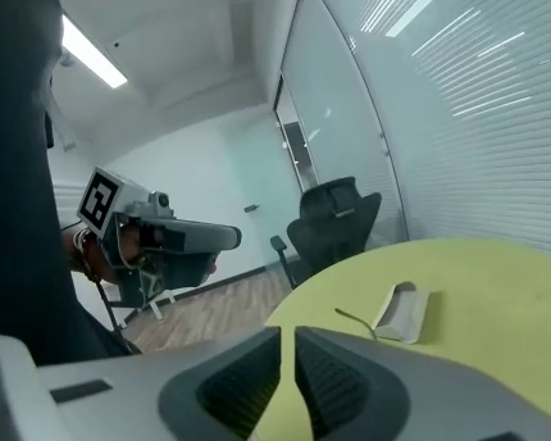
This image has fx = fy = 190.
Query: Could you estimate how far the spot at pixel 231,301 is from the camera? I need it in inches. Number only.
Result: 88.0
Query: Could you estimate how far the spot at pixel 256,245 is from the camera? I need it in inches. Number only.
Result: 110.8
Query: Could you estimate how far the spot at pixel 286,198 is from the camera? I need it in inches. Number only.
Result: 111.4
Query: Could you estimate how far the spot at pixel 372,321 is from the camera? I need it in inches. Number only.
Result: 13.9
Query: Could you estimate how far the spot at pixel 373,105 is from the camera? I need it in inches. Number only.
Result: 33.1
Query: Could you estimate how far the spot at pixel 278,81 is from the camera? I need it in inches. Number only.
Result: 82.1
